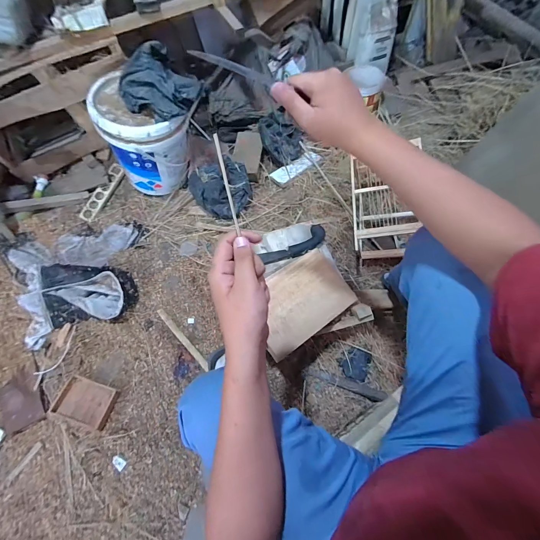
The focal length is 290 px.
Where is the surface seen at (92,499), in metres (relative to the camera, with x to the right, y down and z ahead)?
(-0.479, 0.620, 0.771)

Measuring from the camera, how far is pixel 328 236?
3.558 feet

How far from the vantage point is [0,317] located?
0.95 metres

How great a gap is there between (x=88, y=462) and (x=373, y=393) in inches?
32.93

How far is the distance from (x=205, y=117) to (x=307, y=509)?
57.19 inches

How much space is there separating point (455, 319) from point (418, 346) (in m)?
0.09

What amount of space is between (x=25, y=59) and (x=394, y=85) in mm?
1443

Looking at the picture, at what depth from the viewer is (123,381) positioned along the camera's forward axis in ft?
2.95

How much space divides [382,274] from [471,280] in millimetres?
646

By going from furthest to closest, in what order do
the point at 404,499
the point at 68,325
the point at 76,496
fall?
the point at 68,325 → the point at 76,496 → the point at 404,499

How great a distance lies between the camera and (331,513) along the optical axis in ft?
1.30

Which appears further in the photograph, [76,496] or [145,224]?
[145,224]

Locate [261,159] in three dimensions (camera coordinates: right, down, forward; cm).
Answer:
(-3.9, -48.0, 124.0)

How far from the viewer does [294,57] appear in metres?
1.17

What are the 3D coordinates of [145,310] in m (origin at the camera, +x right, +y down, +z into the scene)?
(-0.432, 0.140, 0.990)

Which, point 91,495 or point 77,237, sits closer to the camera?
point 91,495

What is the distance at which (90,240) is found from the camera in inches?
42.36

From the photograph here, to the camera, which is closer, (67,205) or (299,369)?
(299,369)

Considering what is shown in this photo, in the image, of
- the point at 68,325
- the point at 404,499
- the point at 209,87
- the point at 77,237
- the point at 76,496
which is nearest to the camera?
the point at 404,499

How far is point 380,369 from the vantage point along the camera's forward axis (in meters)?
0.86

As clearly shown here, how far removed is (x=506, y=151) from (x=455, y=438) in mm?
971

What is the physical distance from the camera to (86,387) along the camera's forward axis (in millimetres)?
884

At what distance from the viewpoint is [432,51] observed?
51.29 inches
